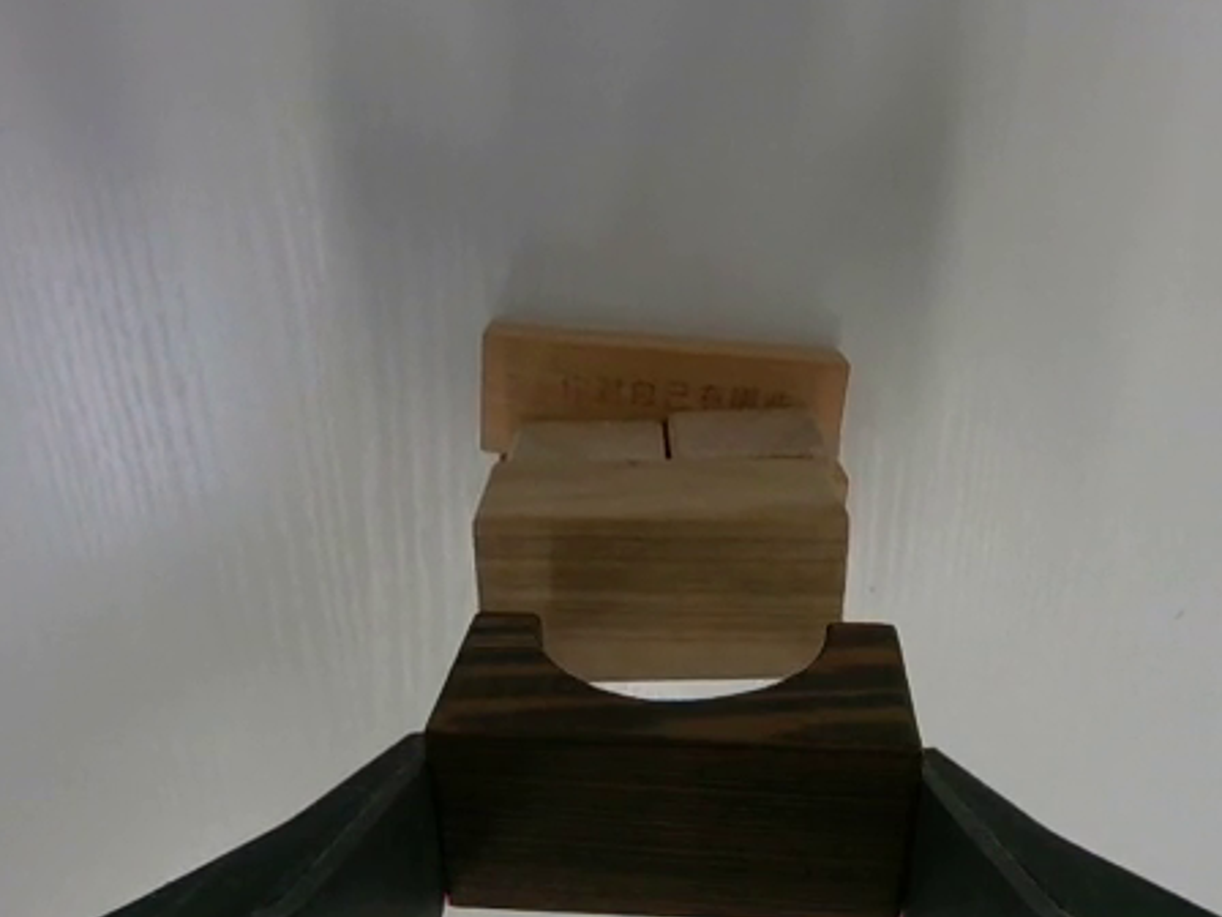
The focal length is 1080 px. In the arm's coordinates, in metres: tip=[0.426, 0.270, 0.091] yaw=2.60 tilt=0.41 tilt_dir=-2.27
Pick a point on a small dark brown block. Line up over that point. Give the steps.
Small dark brown block: pixel (759, 806)
Spot straight below the gripper: (665, 772)
Gap right in the picture ≈ 0.010 m
Gap up in the picture ≈ 0.006 m (measured parallel to the ground, though from here the point appears below the landing spot)
Picture right, in the arm's axes = (cos(yaw), sin(yaw)) = (cos(2.60), sin(2.60)) = (-0.857, 0.516)
Picture up, in the arm's axes = (-sin(yaw), cos(yaw)) = (-0.516, -0.857)
Move = gap right × picture right + gap up × picture up = 0.010 × (-0.857, 0.516) + 0.006 × (-0.516, -0.857) = (-0.012, 0.000) m
Target = tip + move = (0.426, 0.270) + (-0.012, 0.000) = (0.414, 0.270) m
Length of the move = √((-0.012)² + 0.000²) = 0.012 m
Already lined up (within 0.02 m)? 0.012 < 0.02, so yes
